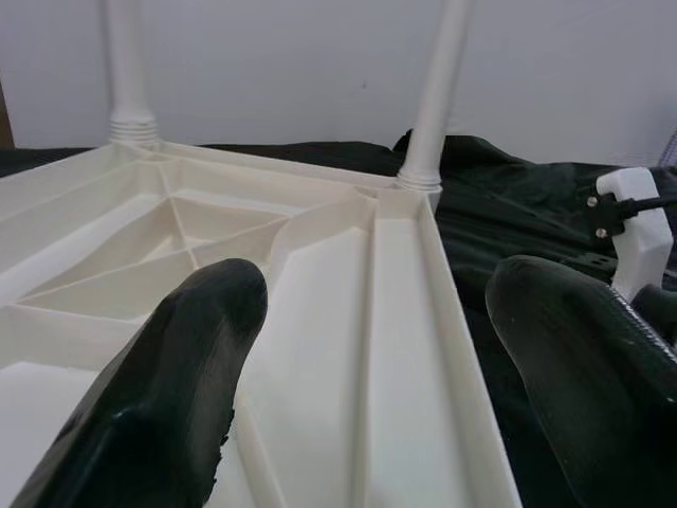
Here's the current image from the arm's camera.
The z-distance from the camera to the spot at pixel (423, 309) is 23 centimeters.
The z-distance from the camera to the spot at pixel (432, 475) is 14 centimeters.
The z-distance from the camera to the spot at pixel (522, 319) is 9 centimeters.
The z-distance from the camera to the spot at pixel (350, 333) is 23 centimeters.
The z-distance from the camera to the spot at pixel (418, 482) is 14 centimeters.
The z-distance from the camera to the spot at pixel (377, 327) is 21 centimeters.
